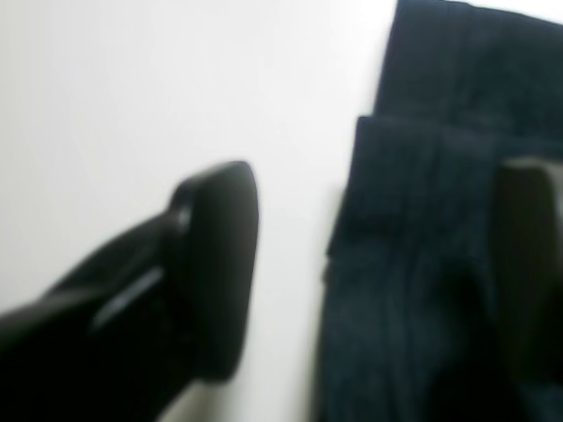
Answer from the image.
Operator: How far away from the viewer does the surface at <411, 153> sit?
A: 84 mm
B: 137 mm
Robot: B
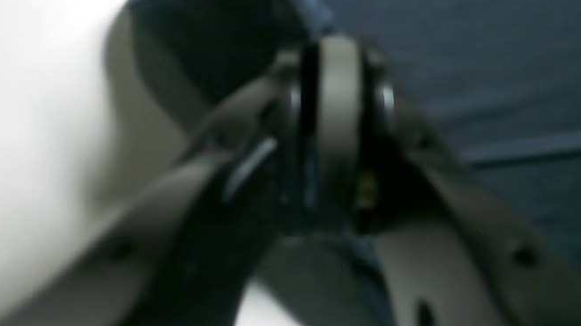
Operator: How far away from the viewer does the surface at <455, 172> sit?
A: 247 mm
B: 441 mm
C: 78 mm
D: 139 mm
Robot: C
